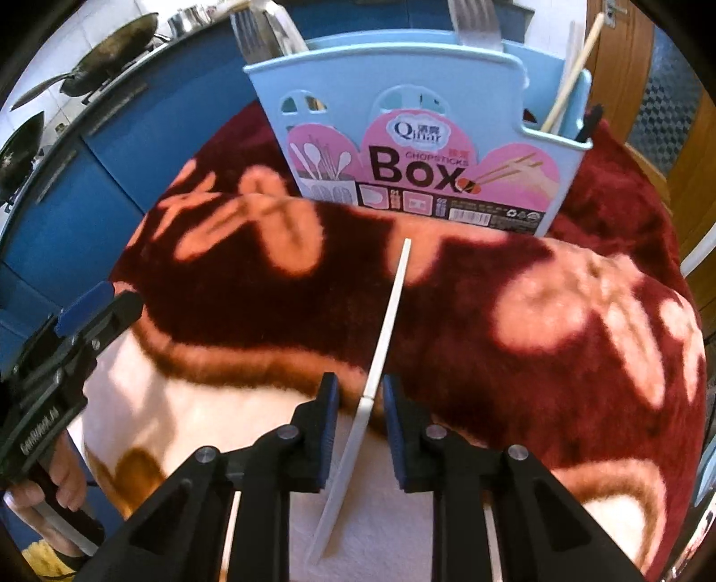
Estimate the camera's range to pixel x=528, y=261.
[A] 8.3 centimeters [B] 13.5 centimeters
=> [B]
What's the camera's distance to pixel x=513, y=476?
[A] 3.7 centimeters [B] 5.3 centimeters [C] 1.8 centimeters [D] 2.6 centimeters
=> [B]
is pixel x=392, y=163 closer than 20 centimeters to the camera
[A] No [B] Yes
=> [B]
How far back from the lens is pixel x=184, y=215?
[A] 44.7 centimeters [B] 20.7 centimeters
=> [B]
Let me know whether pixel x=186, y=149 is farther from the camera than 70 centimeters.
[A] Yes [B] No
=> [B]
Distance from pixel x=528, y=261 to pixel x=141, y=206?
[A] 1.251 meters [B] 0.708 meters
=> [B]
